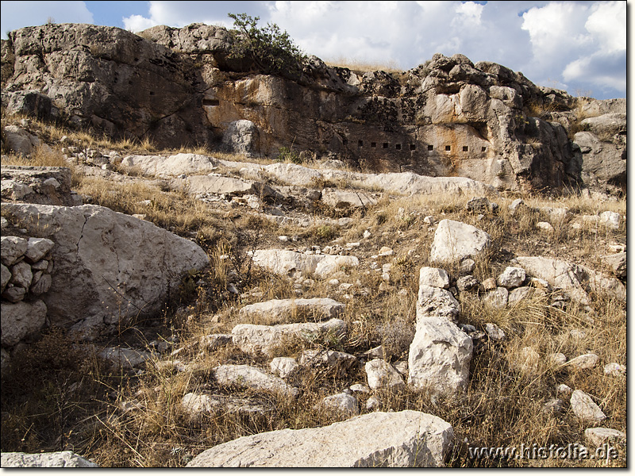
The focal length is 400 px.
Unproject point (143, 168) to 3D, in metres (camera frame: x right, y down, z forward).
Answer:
(-3.79, -1.51, 8.71)

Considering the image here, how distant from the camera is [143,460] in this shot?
241cm

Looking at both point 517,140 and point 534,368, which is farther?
point 517,140

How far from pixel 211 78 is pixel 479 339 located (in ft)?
41.8

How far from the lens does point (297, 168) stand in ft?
28.9

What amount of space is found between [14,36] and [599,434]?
1674 centimetres

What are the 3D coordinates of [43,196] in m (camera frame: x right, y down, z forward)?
(-3.14, -0.48, 4.58)

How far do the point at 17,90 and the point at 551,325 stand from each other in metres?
14.2

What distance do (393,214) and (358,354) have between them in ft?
10.3

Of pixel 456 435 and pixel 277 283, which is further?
pixel 277 283

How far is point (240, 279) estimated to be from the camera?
4.60 m

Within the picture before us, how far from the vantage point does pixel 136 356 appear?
3348mm

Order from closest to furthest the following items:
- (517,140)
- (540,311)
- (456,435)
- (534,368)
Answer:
(456,435) → (534,368) → (540,311) → (517,140)

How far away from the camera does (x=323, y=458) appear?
2230mm

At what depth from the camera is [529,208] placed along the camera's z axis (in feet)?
18.9

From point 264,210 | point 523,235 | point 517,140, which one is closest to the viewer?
point 523,235

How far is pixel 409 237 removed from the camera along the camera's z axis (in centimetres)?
540

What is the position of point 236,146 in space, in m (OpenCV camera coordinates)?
(-2.58, -2.93, 12.80)

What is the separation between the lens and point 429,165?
1472 cm

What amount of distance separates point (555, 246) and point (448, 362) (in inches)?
116

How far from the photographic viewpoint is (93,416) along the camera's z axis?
271 cm

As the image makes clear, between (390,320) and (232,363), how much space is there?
1.52 metres

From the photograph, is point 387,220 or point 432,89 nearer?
point 387,220
